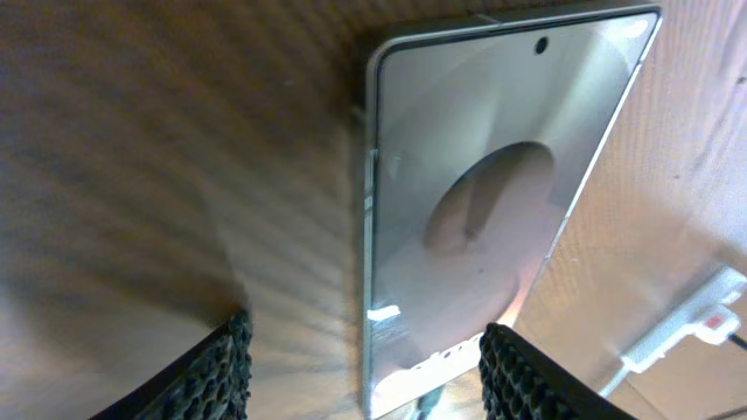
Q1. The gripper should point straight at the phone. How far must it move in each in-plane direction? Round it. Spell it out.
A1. three centimetres to the right / six centimetres up

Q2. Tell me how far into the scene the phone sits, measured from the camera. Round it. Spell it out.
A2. eight centimetres

